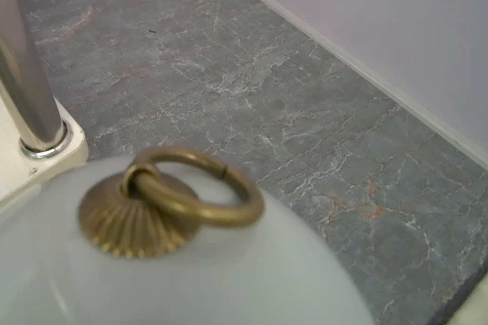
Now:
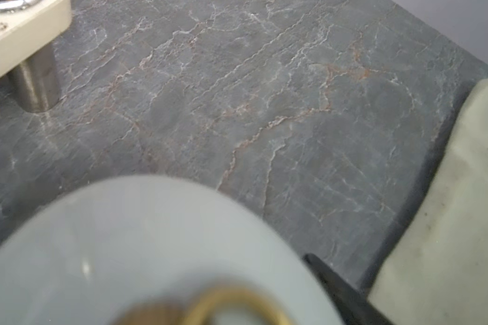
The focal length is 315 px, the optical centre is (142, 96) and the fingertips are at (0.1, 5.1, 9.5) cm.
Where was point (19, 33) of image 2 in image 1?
[44, 175]
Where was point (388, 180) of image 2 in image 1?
out of view
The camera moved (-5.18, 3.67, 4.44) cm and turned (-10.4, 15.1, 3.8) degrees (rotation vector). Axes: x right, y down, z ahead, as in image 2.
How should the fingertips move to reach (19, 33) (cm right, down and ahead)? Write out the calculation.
Same point in image 1: (44, 175)
Lens distortion: small, but non-square pixels can throw off triangulation
Depth by eye ~ 11.5 cm
Right of the camera ~ -4.5 cm
Down from the camera ~ -2.1 cm
Offset = (right, down, depth) - fingertips = (-4.5, -2.1, 11.5) - (0.1, 5.1, 9.5) = (-4.6, -7.2, 2.0) cm
Is that point where the fingertips would close? no
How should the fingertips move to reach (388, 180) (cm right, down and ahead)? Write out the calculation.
Same point in image 1: out of view, so can't triangulate
Depth by eye ~ 16.9 cm
Right of the camera ~ 13.2 cm
Down from the camera ~ 4.2 cm
Offset = (right, down, depth) - fingertips = (13.2, 4.2, 16.9) - (0.1, 5.1, 9.5) = (13.1, -0.9, 7.4) cm
Is that point where the fingertips would close? no
